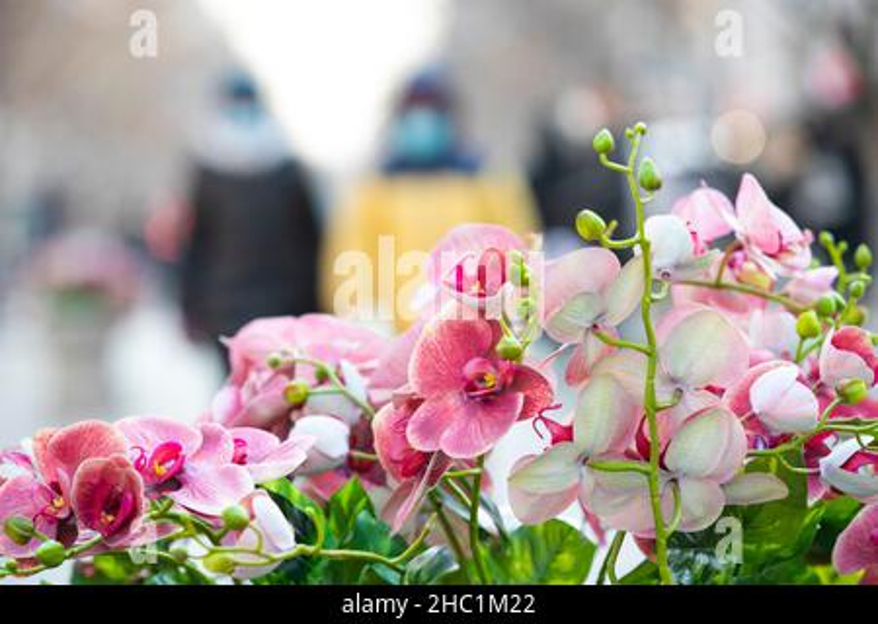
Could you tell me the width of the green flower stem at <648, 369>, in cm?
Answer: About 0.5cm across.
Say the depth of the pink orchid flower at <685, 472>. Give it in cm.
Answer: The pink orchid flower at <685, 472> sits about 180.0cm away.
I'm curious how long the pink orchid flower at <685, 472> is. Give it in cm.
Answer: It comes to about 10.8cm.
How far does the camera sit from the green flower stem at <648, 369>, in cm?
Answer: Close to 177.4cm.
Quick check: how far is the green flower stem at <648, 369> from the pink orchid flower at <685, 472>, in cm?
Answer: Around 7.8cm, point to point.
